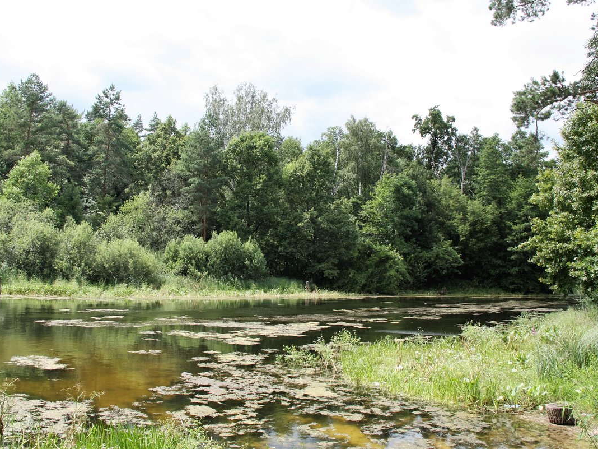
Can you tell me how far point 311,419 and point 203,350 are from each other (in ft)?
20.5

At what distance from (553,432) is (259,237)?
39.9m

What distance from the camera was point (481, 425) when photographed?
7492 mm

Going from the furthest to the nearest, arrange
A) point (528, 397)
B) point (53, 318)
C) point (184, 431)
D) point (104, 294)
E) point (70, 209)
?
point (70, 209)
point (104, 294)
point (53, 318)
point (528, 397)
point (184, 431)

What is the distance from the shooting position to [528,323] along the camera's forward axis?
16294 millimetres

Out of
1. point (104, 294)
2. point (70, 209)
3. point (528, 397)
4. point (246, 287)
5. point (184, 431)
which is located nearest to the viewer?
point (184, 431)

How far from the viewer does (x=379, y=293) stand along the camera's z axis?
1826 inches

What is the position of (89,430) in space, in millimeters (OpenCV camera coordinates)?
(-2860, 2801, 6205)

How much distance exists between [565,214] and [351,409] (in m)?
15.0

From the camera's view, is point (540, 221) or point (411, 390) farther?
point (540, 221)

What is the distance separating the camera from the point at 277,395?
29.2 ft

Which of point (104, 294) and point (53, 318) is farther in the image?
point (104, 294)

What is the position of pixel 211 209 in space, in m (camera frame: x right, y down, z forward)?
(-8.52, -1.43, 44.84)

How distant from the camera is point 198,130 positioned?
4548cm

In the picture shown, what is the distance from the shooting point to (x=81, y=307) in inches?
905

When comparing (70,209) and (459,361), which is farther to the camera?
(70,209)

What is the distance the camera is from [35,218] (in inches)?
1346

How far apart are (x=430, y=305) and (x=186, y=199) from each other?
25.3 m

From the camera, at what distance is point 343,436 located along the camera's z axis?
684 centimetres

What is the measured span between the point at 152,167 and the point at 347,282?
2686 centimetres

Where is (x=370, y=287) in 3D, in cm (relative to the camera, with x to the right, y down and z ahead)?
(694, 616, 4525)

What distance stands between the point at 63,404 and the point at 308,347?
24.3ft

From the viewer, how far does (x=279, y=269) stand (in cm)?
4699
